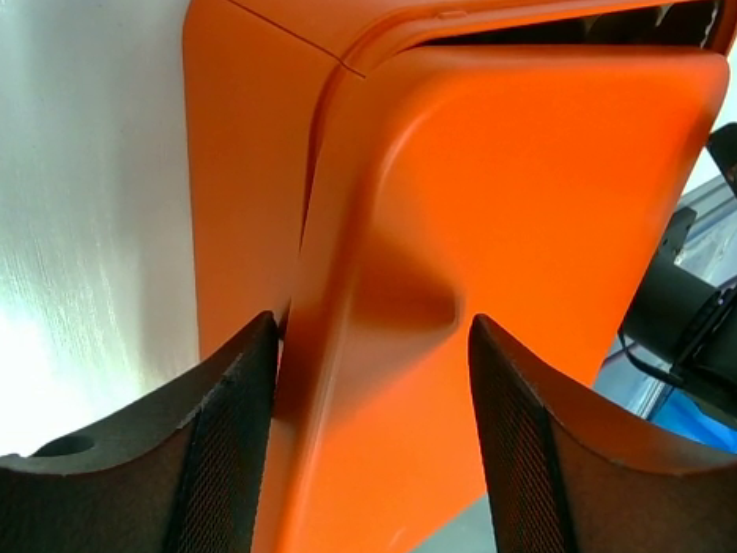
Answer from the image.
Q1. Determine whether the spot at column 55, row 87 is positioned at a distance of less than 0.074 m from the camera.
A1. no

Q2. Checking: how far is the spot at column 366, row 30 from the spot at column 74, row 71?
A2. 66 mm or so.

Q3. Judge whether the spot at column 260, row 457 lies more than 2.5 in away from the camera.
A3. yes

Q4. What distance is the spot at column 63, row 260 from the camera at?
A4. I'd estimate 156 mm.

